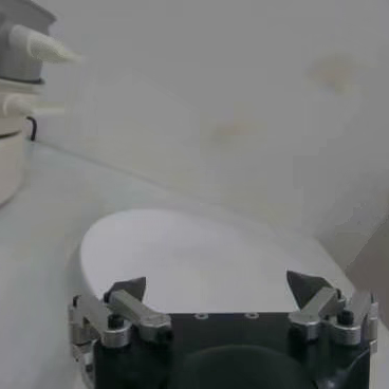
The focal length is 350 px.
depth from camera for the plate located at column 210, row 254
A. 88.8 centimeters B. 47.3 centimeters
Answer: B
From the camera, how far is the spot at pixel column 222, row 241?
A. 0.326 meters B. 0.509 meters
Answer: B
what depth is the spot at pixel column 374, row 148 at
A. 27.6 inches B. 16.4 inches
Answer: A
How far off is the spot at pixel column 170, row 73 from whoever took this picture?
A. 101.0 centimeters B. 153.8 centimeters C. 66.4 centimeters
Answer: C
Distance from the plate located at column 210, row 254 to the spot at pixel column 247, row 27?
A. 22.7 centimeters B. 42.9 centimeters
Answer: B
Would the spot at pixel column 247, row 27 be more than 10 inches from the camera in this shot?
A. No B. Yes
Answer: B
